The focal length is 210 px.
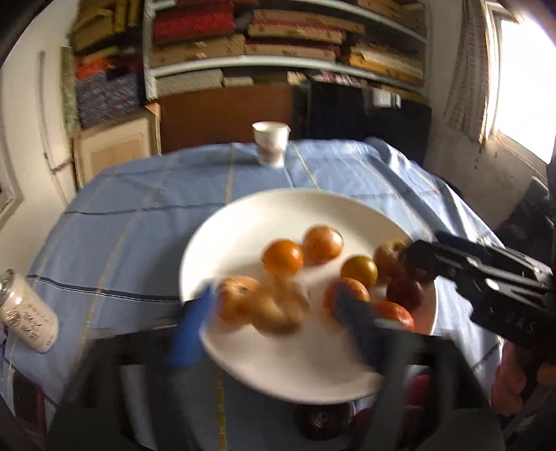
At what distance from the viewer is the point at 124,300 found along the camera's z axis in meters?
0.183

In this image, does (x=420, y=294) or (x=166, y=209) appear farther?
(x=166, y=209)

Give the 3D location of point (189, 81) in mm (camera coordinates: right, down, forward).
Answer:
(-493, -852, 944)

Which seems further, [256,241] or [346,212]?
[346,212]

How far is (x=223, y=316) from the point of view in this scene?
0.151m

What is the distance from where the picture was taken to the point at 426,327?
139mm

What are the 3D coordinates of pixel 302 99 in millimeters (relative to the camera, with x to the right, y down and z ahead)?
(157, -751, 1074)

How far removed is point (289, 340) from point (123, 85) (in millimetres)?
1539

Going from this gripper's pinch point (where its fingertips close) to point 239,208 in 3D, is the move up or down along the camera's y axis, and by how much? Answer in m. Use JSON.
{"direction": "up", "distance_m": 0.060}

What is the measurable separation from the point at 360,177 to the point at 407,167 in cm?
18.1

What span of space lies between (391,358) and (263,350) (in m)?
0.119

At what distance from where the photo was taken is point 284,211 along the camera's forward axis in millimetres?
281

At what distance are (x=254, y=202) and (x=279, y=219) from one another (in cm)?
3.9

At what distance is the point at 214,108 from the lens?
3.387 feet

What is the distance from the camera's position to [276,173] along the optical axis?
413mm

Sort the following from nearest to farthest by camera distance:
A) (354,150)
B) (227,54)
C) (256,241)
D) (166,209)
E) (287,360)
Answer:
(287,360) → (256,241) → (166,209) → (354,150) → (227,54)

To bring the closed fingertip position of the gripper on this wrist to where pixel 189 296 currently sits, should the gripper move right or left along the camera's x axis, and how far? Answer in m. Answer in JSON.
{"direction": "left", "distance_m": 0.069}

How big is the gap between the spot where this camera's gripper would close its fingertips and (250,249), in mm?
115

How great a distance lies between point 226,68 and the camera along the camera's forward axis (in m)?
0.983

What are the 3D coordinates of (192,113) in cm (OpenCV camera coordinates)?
(-46.9, -65.3, 102.2)

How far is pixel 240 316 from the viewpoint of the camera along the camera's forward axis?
15.0cm

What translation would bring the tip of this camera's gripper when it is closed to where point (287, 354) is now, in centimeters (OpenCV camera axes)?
(1.0, 6.7, 2.1)

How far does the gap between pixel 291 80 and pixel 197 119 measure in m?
0.606

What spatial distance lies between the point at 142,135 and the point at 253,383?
1287 mm

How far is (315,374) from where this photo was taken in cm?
13.5

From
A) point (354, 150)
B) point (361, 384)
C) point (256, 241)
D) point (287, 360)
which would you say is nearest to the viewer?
point (361, 384)

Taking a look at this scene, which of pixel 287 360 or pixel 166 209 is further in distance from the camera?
pixel 166 209
